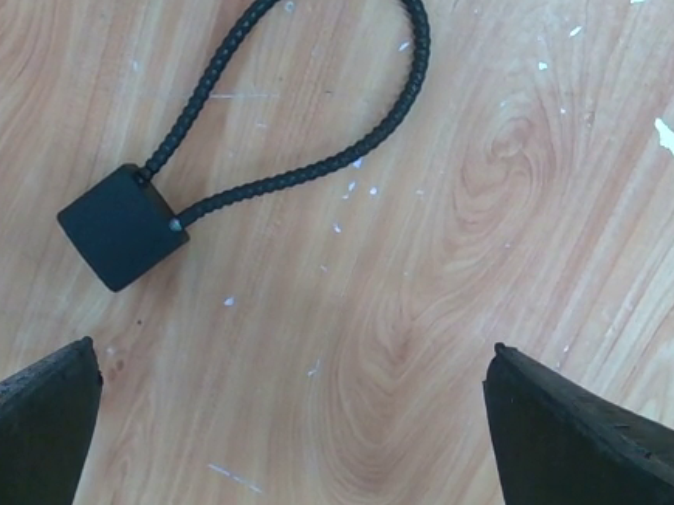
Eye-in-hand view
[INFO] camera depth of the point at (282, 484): 256 mm
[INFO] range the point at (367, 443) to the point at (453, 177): 103 mm
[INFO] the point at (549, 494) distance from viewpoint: 112 mm
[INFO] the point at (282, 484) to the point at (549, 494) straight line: 163 mm
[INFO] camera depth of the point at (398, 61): 227 mm
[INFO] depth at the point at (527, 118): 228 mm
